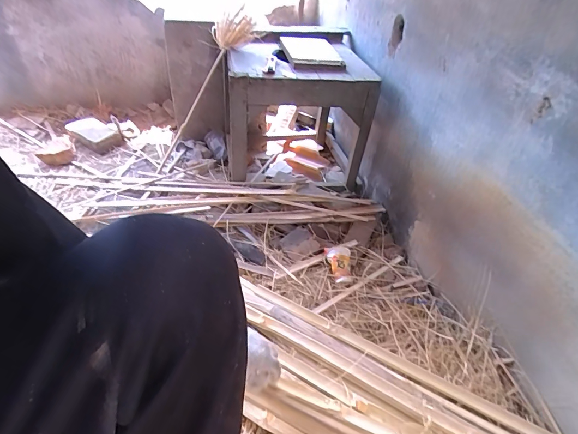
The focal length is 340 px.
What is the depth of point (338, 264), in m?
0.889
